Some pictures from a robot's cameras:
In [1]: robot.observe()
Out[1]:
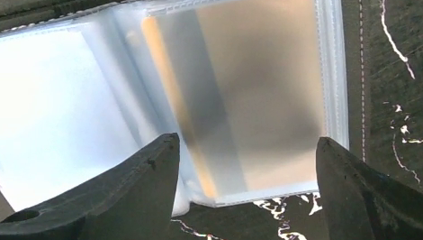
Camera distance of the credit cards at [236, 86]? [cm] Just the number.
14.8

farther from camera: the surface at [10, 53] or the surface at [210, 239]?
surface at [210, 239]

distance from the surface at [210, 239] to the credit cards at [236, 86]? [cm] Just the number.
9.9

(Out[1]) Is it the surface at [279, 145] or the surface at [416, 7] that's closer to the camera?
surface at [416, 7]

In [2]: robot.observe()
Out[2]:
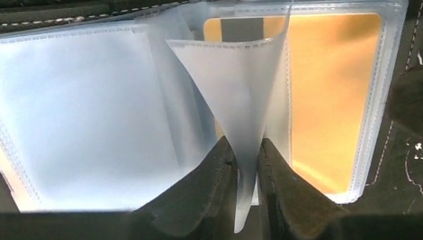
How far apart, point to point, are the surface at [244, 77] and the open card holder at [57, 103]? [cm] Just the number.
6.2

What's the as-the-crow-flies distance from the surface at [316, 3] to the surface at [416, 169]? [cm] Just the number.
11.1

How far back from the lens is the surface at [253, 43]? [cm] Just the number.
12.0

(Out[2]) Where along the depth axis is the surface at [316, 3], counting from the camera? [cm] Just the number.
11.9

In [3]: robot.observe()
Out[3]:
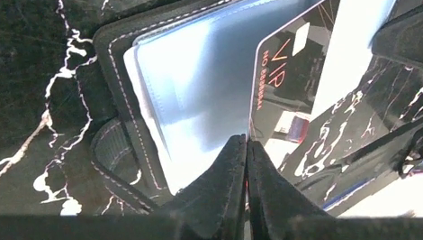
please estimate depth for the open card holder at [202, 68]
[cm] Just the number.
14.8

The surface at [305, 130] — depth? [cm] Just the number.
24.9

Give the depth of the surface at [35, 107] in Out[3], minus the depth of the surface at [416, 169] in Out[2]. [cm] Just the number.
-5.2

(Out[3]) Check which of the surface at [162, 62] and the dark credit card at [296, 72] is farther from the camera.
dark credit card at [296, 72]

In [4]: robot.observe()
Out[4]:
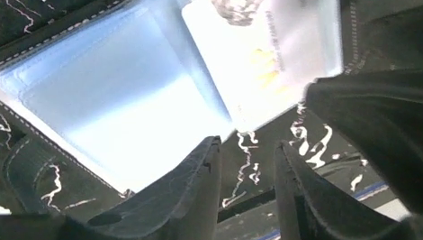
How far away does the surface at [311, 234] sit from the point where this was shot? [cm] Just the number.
6.5

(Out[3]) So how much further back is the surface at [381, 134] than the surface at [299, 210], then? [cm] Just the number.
27.7

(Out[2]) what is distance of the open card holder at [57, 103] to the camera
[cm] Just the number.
13.4

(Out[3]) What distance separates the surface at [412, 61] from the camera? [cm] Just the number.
18.5

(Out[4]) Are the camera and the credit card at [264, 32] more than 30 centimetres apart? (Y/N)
N

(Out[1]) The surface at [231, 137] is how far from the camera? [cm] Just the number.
16.3

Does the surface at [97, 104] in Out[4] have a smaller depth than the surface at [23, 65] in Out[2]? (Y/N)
N

